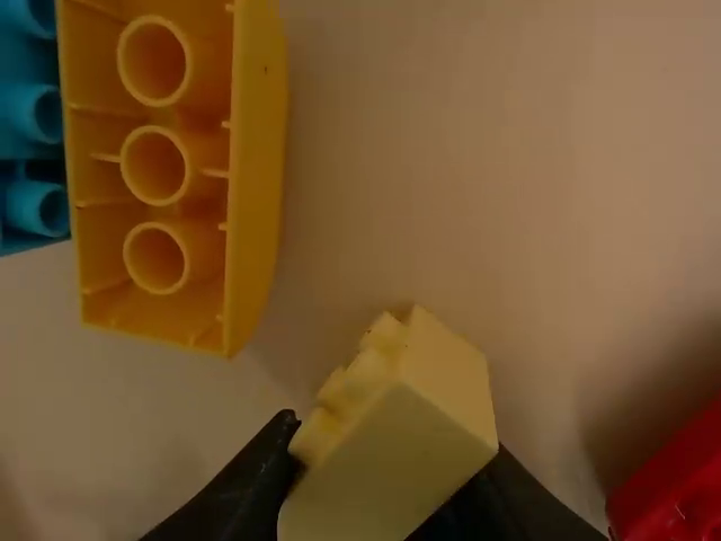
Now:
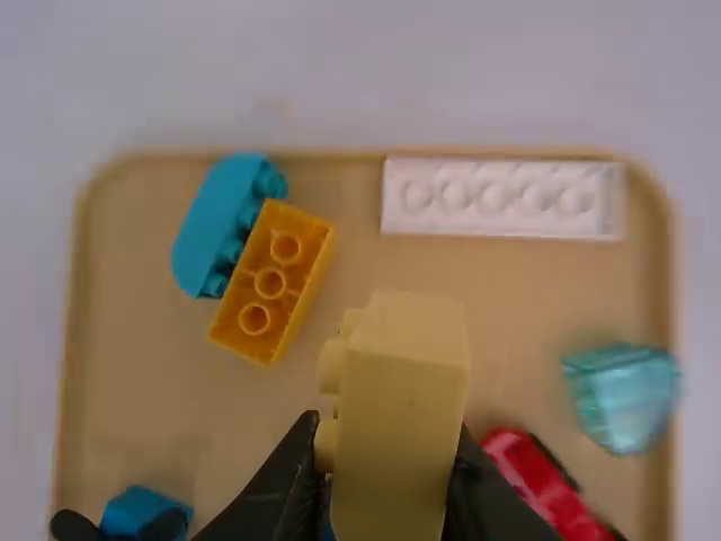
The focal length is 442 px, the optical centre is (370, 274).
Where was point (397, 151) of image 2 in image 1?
out of view
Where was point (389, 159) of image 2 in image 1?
out of view
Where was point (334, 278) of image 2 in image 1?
[311, 118]
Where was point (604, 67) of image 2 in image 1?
out of view
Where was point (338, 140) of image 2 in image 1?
out of view
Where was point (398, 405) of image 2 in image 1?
moved
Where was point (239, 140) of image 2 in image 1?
out of view
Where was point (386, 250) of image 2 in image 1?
[411, 6]
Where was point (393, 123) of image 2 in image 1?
out of view
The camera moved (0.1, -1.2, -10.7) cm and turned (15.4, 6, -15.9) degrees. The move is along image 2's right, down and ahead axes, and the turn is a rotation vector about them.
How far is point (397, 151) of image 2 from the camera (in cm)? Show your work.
Same point in image 1: out of view, so can't triangulate
Depth ≈ 19.3 cm
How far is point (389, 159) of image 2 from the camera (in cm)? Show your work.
Same point in image 1: out of view, so can't triangulate
Depth ≈ 18.9 cm
